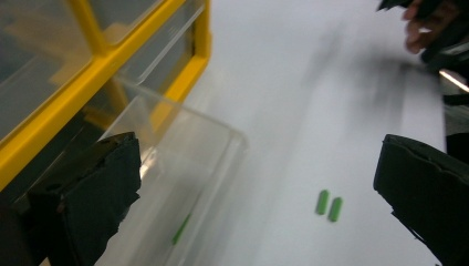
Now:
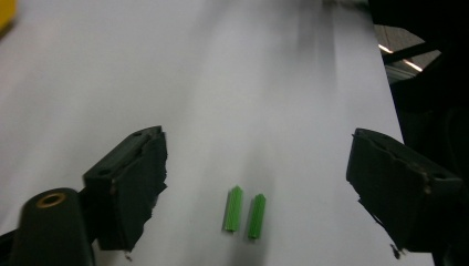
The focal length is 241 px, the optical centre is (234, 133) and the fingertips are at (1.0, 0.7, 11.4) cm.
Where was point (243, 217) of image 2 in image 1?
[328, 208]
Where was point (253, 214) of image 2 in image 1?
[335, 207]
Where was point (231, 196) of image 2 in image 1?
[321, 194]
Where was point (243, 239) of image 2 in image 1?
[327, 221]
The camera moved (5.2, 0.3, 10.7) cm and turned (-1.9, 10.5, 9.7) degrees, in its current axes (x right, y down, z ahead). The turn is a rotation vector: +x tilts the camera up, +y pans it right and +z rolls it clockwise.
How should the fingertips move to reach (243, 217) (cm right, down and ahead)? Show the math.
Same point in image 1: (328, 208)
Lens distortion: small
Without the rotation = (328, 208) rotated by (1.9, -10.5, -9.7) degrees = (289, 183)
Shift in x = 289 − 243 = 46 px
Pixels from centre = 289 − 234 = 55 px
Depth = (focal length × move right − pixels from centre × move ahead) / shift = (241 × 5.2 − 55 × 10.7) / 46 = (1253.2 − 588.5) / 46 = 664.7 / 46 = 14.5 cm
Right of the camera = (x − centre x) × depth / focal length = (243 − 234) × 14.5 / 241 = 0.5 cm
Down from the camera = (y − centre y) × depth / focal length = (217 − 133) × 14.5 / 241 = 5.1 cm
Offset = (right, down, depth) − fingertips = (0.5, 5.1, 14.5) − (1.0, 0.7, 11.4) = (-0.5, 4.4, 3.1) cm
Between the fingers? no
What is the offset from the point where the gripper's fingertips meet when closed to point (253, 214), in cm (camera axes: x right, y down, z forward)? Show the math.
Same point in image 1: (335, 207)
Lens distortion: small
Without the rotation = (335, 207) rotated by (1.9, -10.5, -9.7) degrees = (295, 181)
Shift in x = 295 − 253 = 42 px
Pixels from centre = 295 − 234 = 61 px
Depth = (focal length × move right − pixels from centre × move ahead) / shift = (241 × 5.2 − 61 × 10.7) / 42 = (1253.2 − 652.7) / 42 = 600.5 / 42 = 14.3 cm
Right of the camera = (x − centre x) × depth / focal length = (253 − 234) × 14.3 / 241 = 1.1 cm
Down from the camera = (y − centre y) × depth / focal length = (214 − 133) × 14.3 / 241 = 4.8 cm
Offset = (right, down, depth) − fingertips = (1.1, 4.8, 14.3) − (1.0, 0.7, 11.4) = (0.1, 4.1, 2.9) cm
Between the fingers? no
